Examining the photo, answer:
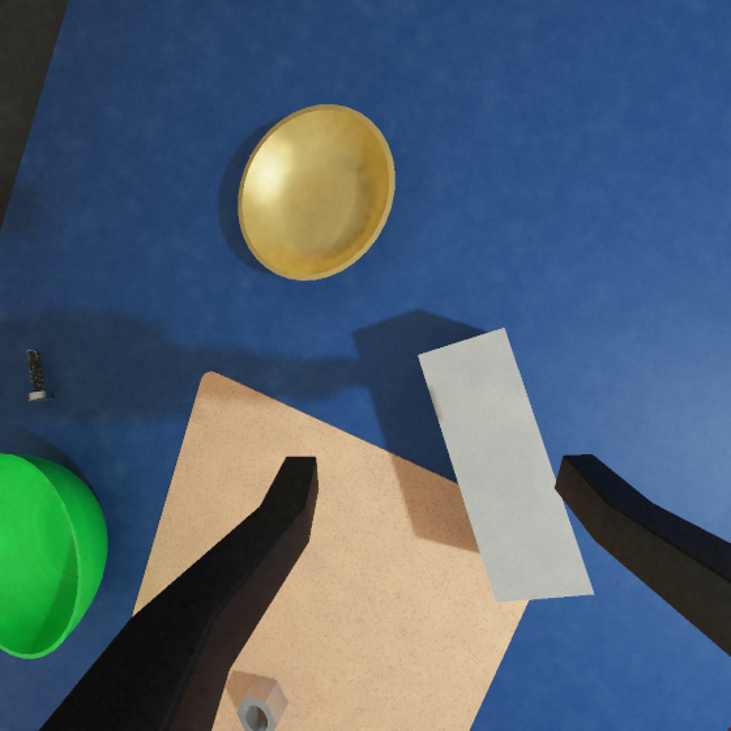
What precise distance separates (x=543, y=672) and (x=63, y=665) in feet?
1.247

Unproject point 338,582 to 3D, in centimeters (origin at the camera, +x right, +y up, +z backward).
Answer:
(-1.6, -13.4, -19.4)

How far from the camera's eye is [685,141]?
0.143m

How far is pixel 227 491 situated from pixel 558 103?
0.969 ft

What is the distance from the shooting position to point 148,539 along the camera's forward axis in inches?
9.46

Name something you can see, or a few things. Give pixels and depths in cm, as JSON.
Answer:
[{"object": "nut", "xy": [268, 700], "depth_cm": 19.6}, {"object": "block", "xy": [504, 470], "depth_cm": 13.5}, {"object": "bolt", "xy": [37, 379], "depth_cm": 26.0}, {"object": "bowl", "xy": [316, 192], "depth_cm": 19.1}]

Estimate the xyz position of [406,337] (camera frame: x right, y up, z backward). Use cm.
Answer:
(2.4, 1.6, -18.1)

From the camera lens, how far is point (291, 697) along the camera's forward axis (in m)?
0.205

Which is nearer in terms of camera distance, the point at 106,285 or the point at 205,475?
the point at 205,475

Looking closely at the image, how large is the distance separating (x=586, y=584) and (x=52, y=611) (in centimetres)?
36.7

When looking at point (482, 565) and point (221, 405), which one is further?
point (221, 405)

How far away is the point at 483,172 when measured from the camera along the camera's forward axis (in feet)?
0.551

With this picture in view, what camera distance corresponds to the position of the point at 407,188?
18.0 cm

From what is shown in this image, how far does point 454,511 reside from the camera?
0.174 m

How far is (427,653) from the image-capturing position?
17.9cm

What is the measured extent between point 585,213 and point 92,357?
350 mm

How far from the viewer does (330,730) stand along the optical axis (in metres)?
0.197

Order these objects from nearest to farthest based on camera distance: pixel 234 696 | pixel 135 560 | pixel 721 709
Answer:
1. pixel 721 709
2. pixel 234 696
3. pixel 135 560
